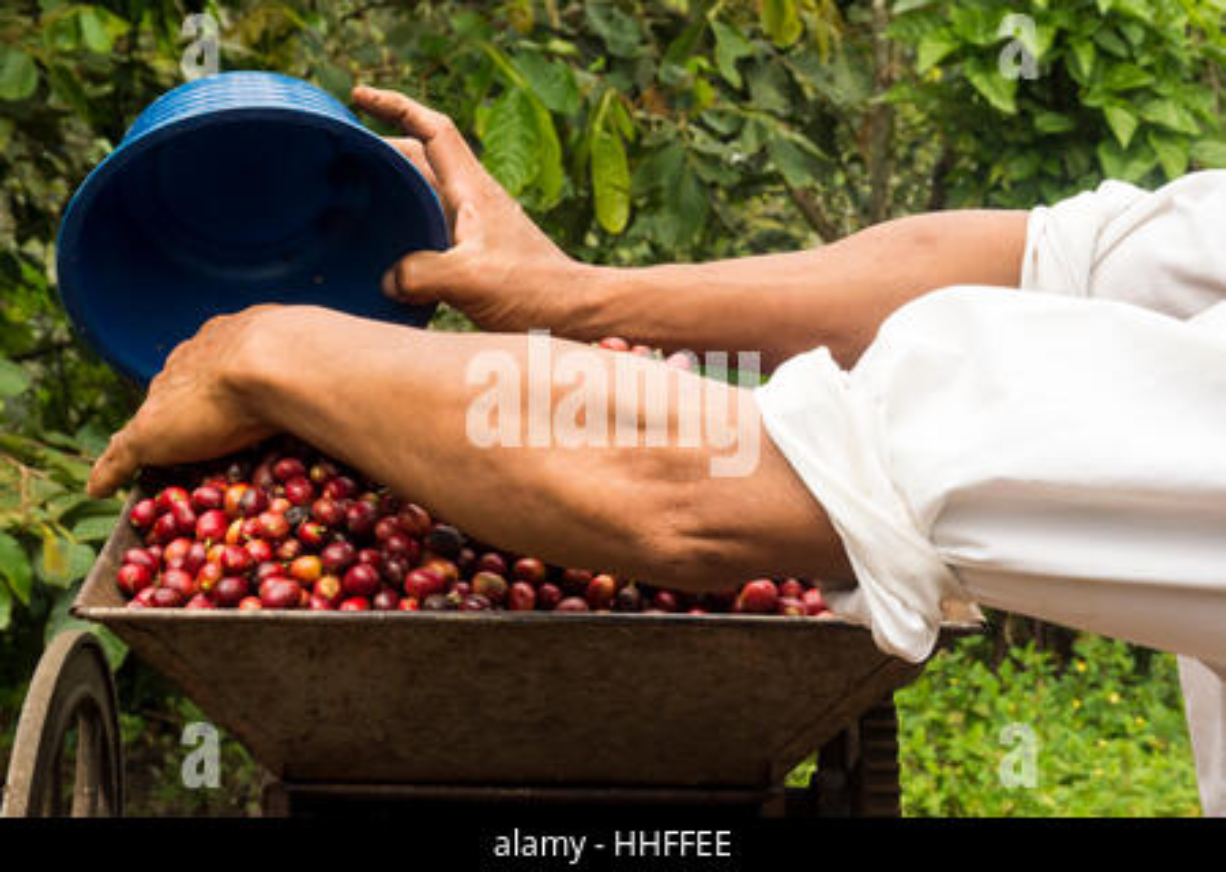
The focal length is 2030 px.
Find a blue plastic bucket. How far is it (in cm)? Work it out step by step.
Pixel: (238, 216)
Edge pixels: (58, 265), (418, 173)
Span in pixels = sqrt((418 - 58)**2 + (265 - 173)**2) = 372 px
True span ~ 20.5 cm
Depth = focal length * true span / span in pixels = 2030 * 20.5 / 372 = 111.9 cm
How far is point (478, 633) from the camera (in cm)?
90.6
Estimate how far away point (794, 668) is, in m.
0.933
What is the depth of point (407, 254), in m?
1.131
